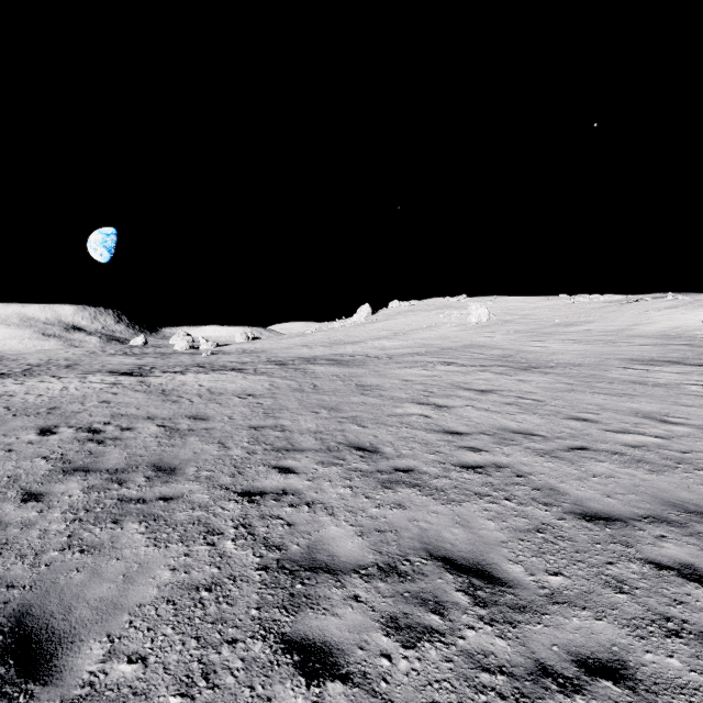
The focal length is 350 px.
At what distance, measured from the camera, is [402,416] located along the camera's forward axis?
35.1ft

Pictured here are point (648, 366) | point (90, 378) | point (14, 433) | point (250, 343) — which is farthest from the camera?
point (250, 343)

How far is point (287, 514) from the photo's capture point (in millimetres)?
5199

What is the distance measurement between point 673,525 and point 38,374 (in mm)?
32983

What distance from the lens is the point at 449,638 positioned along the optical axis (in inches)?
121

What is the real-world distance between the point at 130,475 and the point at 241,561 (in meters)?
3.93

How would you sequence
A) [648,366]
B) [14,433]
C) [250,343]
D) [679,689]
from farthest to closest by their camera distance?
[250,343] > [648,366] > [14,433] > [679,689]

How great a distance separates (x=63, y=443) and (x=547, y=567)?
10.5 metres

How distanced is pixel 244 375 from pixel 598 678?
1959 cm

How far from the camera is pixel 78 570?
13.1ft

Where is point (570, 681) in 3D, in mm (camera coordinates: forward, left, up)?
(2678, -1669, -2515)

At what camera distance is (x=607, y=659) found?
9.37 ft

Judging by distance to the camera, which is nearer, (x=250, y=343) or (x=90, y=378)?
(x=90, y=378)

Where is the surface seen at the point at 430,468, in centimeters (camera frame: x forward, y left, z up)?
(684, -153, -228)

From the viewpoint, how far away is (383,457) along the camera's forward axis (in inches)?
293

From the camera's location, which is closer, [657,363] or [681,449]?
[681,449]

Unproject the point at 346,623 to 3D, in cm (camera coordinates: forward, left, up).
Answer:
(323, 5, -250)

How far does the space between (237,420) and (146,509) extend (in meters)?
5.27

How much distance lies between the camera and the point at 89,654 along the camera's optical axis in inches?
115

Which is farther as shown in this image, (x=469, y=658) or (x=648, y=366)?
(x=648, y=366)

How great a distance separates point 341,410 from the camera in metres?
11.6

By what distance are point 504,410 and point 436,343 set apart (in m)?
23.0

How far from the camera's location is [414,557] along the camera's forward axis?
13.7 feet
